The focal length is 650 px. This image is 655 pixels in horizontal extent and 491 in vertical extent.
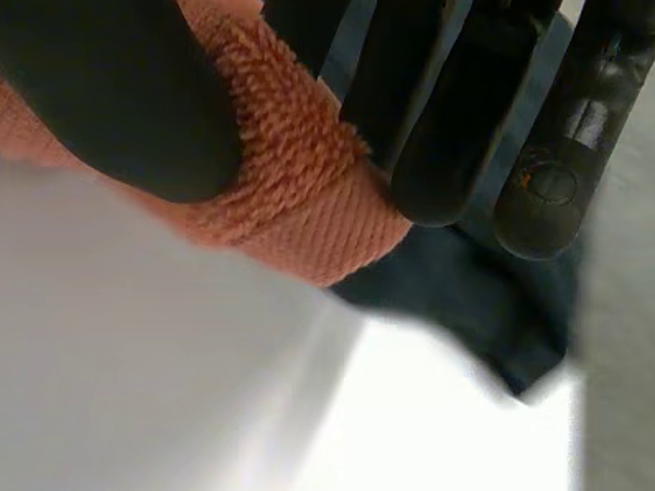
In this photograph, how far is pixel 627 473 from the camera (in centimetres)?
91.6

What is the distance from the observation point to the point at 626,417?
864 millimetres

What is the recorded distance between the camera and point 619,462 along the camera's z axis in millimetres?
910

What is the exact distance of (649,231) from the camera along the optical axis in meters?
0.713

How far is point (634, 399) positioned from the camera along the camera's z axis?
2.765ft

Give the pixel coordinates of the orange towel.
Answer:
(295,180)
